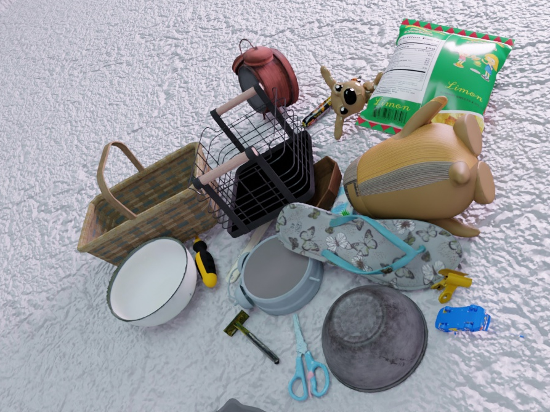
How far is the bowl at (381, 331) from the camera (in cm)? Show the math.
Edge pixels: (374, 284), (374, 392)
True size ≈ 14.0 cm
Size in the image = 392 - 284 = 108 px
Focal length ≈ 570 px
Depth = focal length × true size / size in the image = 570 × 14.0 / 108 = 73.9 cm
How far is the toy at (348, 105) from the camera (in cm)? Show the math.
Edge pixels: (382, 72), (335, 139)
True size ≈ 14.5 cm
Size in the image = √((382 - 335)² + (139 - 72)²) = 82 px
Depth = focal length × true size / size in the image = 570 × 14.5 / 82 = 100.8 cm
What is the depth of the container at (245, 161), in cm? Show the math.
Edge pixels: (210, 111), (276, 217)
True size ≈ 20.7 cm
Size in the image = √((276 - 210)² + (217 - 111)²) = 125 px
Depth = focal length × true size / size in the image = 570 × 20.7 / 125 = 94.4 cm
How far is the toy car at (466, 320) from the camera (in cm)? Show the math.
Edge pixels: (436, 318), (490, 318)
True size ≈ 6.8 cm
Size in the image = 490 - 436 = 54 px
Depth = focal length × true size / size in the image = 570 × 6.8 / 54 = 71.8 cm
